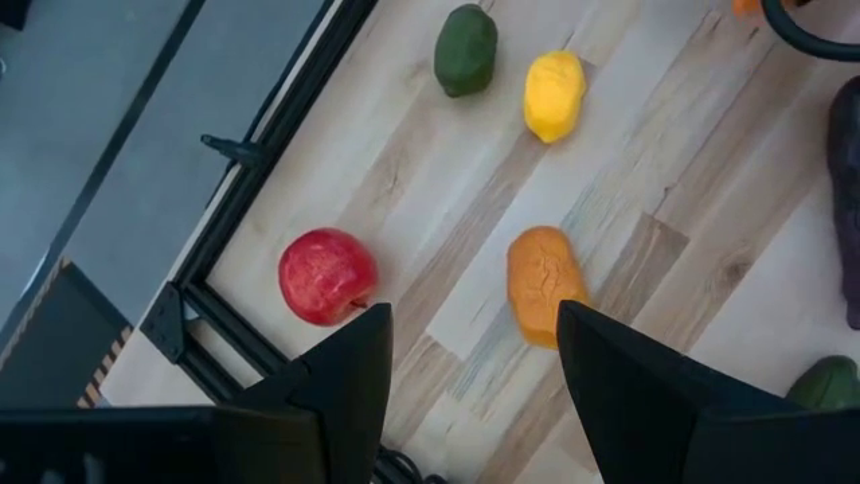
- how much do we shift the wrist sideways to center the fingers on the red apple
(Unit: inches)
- Left: 3.8 inches
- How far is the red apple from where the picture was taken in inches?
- 13.6 inches
